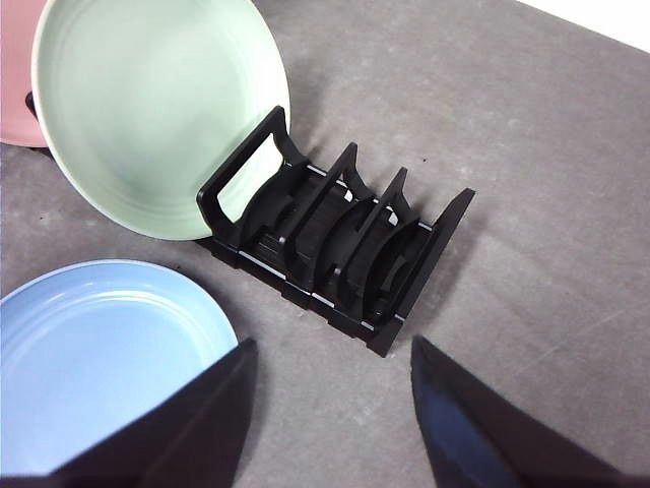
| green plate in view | yes |
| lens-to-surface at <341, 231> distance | 36.9 centimetres |
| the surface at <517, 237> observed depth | 40.4 centimetres |
